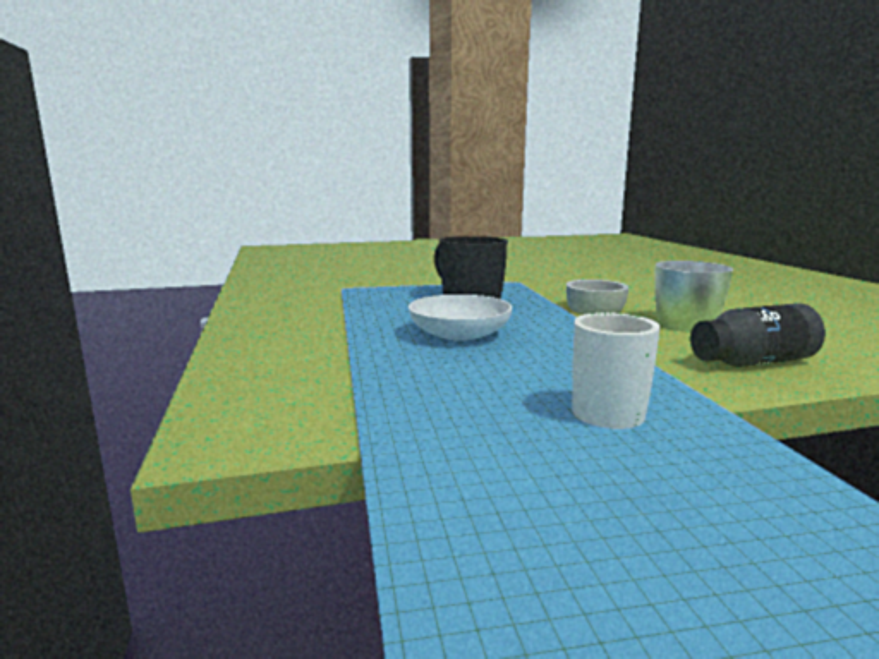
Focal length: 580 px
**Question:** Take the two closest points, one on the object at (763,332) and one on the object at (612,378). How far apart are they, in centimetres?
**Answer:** 9.7 cm

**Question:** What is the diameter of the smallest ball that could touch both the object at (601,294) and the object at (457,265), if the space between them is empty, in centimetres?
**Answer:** 6.5 cm

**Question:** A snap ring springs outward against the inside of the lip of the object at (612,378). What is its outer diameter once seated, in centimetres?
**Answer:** 4.0 cm

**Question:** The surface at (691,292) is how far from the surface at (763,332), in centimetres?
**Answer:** 10.1 cm

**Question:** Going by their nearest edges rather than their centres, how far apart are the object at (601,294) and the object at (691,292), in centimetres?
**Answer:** 3.1 cm

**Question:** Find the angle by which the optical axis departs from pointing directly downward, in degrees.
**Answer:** 74 deg

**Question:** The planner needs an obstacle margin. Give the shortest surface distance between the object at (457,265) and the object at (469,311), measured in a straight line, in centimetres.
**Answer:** 5.9 cm

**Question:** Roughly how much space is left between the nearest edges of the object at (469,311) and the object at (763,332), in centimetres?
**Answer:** 13.8 cm

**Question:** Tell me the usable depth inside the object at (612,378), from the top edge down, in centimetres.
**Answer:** 5.2 cm

